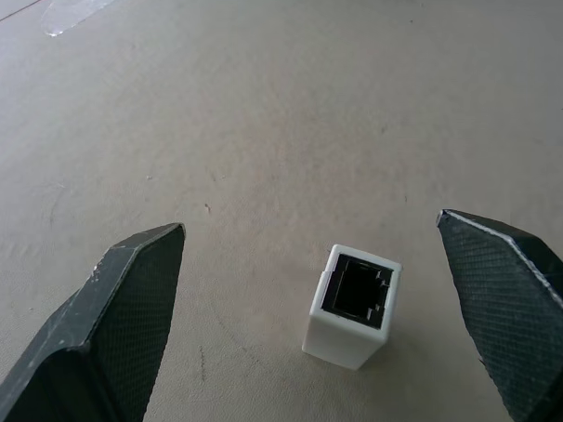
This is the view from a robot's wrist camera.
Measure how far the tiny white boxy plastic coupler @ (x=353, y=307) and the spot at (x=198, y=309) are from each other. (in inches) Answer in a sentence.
Between the tiny white boxy plastic coupler @ (x=353, y=307) and the spot at (x=198, y=309), the distance is 2.0 in.

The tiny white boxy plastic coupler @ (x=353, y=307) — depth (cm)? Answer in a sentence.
The camera sees the tiny white boxy plastic coupler @ (x=353, y=307) at a depth of 8.9 cm.

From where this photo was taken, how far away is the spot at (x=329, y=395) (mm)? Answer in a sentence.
From the viewpoint of this photo, the spot at (x=329, y=395) is 102 mm away.

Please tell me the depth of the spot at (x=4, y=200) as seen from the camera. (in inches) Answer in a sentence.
From the lens, the spot at (x=4, y=200) is about 5.5 in away.

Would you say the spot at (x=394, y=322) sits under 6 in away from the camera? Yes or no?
Yes

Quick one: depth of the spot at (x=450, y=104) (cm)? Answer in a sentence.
Along the camera's viewing axis, the spot at (x=450, y=104) is 16.6 cm out.

